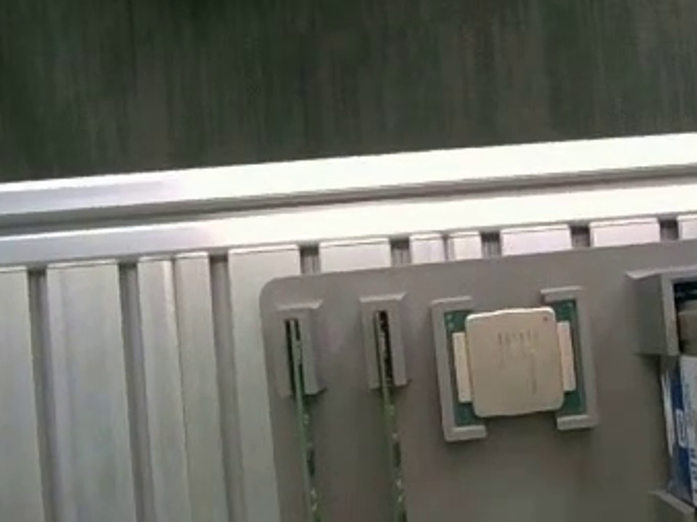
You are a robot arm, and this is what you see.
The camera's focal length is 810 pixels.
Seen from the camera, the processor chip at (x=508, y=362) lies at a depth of 0.327 m.
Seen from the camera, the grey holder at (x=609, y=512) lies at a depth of 0.332 m.
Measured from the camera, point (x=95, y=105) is 1.246 m away.
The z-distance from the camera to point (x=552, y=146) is 0.358 m.
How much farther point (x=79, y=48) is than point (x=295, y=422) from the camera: 0.912 m.
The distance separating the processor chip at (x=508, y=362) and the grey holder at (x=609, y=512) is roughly 0.080 m.
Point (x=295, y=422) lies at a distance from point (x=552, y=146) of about 0.165 m.
